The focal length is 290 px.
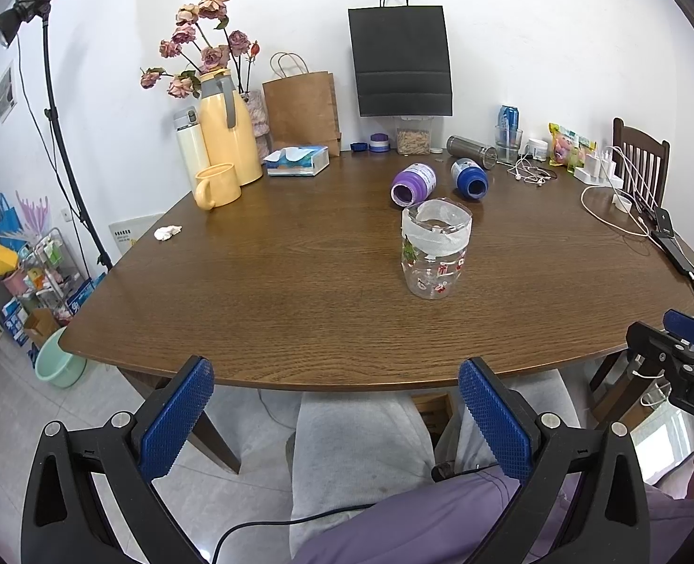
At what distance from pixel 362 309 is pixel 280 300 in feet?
0.312

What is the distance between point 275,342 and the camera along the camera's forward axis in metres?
0.277

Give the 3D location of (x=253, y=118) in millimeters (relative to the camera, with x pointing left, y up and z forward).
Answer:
(264, 466, 705)

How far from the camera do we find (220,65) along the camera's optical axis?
0.531 metres

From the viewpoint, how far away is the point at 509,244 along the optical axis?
37.8 cm

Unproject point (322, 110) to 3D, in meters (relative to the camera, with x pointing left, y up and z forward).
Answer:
(0.066, 0.491, 0.729)

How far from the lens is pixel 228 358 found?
0.864ft

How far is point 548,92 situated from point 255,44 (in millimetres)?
919

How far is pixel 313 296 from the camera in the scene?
327 mm

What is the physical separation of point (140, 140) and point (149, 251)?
29.57 inches

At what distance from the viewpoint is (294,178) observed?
668mm

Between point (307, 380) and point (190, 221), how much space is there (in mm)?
463

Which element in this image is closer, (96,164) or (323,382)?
(323,382)

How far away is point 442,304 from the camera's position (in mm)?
298

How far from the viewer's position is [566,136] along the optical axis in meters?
0.662

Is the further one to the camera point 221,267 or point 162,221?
point 162,221
